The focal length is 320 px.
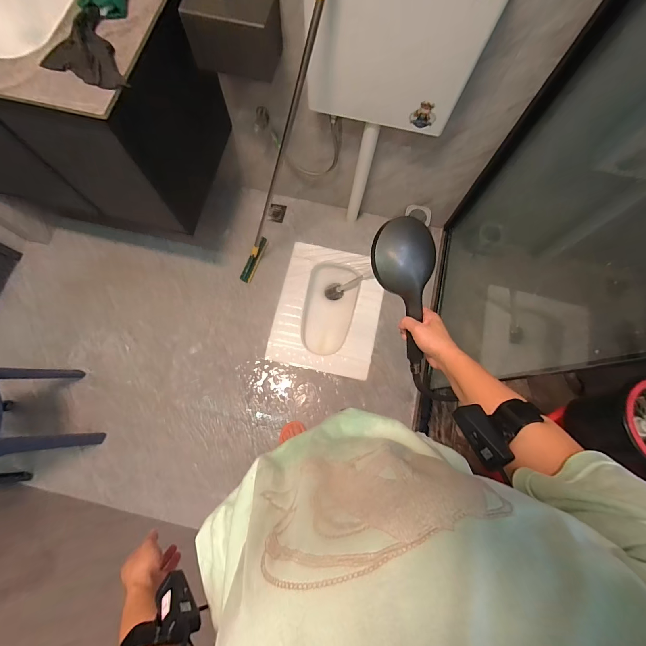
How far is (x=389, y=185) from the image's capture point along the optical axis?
1.255 meters

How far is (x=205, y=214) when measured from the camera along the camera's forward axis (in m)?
1.384

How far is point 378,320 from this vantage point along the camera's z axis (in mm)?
1351

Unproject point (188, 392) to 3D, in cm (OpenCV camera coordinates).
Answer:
(-54.6, 28.3, 128.1)

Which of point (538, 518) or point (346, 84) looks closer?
point (538, 518)

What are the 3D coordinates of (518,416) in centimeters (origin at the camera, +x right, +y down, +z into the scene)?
(22.6, 10.8, 36.5)

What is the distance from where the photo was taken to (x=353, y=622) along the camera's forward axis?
161mm

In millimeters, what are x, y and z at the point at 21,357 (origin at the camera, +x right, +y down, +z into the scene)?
(-1220, 138, 1276)

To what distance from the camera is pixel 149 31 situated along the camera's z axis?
66.4cm

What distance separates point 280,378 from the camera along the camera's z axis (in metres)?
1.290

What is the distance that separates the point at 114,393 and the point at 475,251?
1.648m

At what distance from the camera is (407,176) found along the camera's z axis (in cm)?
120.4

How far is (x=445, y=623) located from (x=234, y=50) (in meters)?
1.046

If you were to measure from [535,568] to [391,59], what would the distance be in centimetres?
97.1

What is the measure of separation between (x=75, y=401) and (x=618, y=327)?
2.284 meters

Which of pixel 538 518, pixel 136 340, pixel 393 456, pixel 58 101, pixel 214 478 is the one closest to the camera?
pixel 538 518

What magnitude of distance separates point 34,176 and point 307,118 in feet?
3.461

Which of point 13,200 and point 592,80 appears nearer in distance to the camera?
point 592,80

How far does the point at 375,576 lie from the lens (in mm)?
177

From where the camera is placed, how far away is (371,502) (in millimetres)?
234

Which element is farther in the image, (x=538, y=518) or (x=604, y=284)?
(x=604, y=284)

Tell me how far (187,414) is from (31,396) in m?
0.644

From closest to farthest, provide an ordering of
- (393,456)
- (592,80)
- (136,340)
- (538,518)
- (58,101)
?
(538,518) → (393,456) → (58,101) → (592,80) → (136,340)
